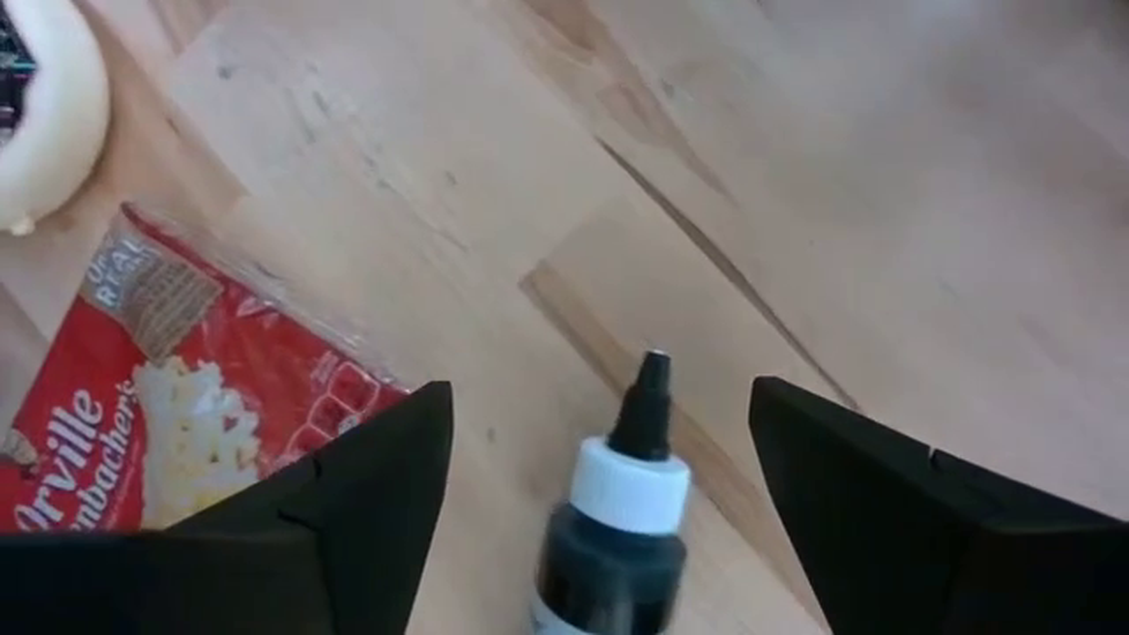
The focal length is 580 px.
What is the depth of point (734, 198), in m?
0.152
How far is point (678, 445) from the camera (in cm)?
15.5
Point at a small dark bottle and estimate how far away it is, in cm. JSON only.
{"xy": [613, 531], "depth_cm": 12.7}
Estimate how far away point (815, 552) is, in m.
0.086
